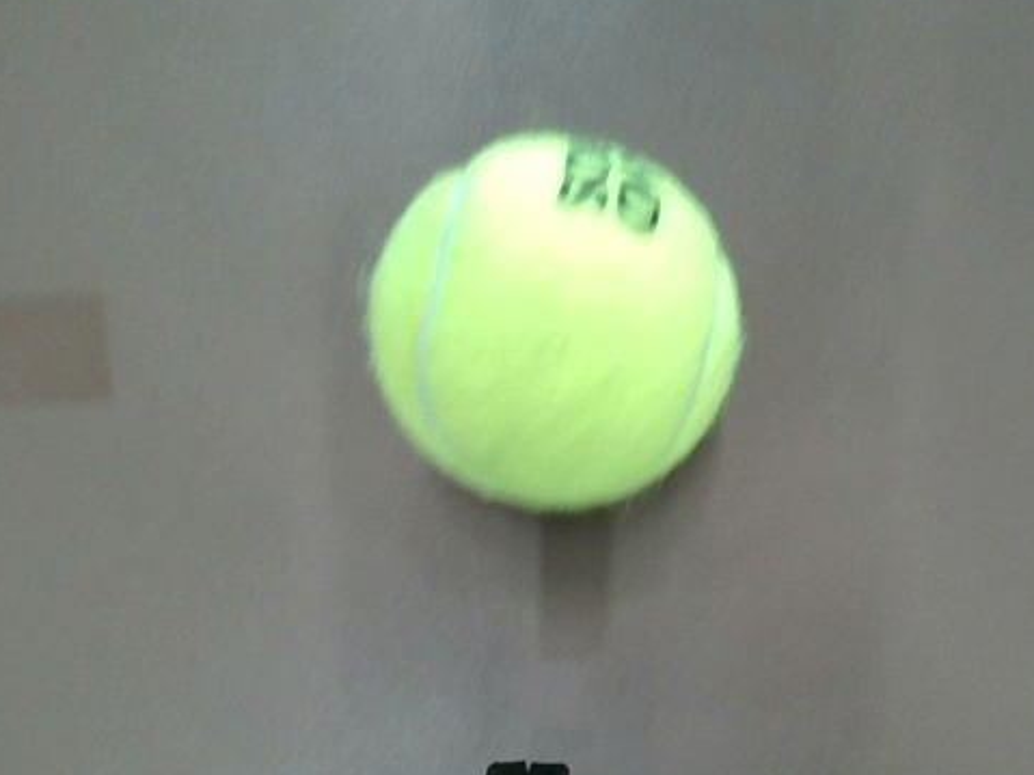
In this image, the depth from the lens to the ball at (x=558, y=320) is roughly 5.3 in.
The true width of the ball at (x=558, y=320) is 2.6 in.
